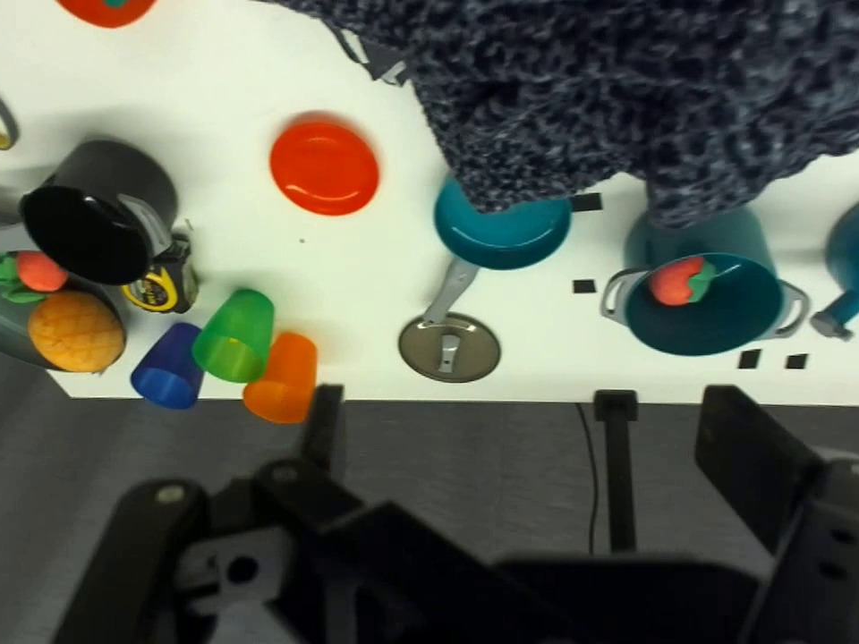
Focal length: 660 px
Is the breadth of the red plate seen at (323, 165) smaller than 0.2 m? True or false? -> true
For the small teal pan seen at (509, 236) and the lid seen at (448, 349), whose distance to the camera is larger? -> the lid
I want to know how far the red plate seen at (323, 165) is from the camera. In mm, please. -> 565 mm
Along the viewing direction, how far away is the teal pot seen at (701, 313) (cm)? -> 55.5 cm
